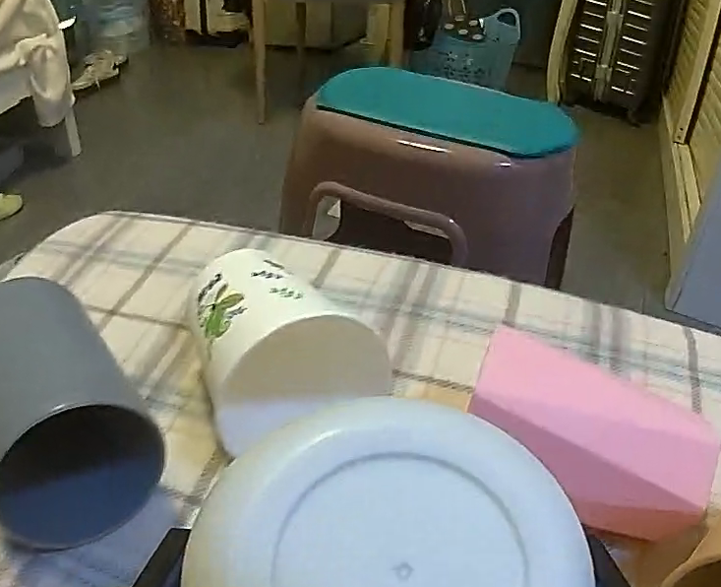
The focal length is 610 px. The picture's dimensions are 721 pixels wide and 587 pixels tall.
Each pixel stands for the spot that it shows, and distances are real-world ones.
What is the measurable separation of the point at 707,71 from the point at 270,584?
1888 mm

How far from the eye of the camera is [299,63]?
2.168 m

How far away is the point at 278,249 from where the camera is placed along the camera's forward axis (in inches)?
14.21

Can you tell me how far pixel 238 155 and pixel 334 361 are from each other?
1.510 m

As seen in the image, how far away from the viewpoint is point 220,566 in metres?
0.082

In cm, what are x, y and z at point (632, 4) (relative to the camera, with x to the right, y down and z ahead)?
(90.6, -102.5, 176.9)

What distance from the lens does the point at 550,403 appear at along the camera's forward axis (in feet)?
0.633

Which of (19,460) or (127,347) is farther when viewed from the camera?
(127,347)

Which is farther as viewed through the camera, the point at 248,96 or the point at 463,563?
the point at 248,96

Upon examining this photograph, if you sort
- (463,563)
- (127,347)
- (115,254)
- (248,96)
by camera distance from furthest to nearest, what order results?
(248,96) → (115,254) → (127,347) → (463,563)

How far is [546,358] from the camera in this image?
8.16 inches

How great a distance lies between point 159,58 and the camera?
2465mm

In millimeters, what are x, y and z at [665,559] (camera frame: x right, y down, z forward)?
(122, 103, 203)

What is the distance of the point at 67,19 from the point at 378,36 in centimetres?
182.4

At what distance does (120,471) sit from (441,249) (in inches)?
19.07

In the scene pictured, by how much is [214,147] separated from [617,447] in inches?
64.61

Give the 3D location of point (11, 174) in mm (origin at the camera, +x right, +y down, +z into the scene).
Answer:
(-1044, -389, 1590)

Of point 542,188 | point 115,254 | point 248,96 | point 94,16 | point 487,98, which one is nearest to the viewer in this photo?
point 115,254

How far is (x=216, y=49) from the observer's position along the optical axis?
252.6 cm

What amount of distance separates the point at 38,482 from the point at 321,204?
0.519 meters

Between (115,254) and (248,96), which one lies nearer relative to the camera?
(115,254)

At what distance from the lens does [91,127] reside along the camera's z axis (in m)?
1.845

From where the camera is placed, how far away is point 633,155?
180.9 centimetres
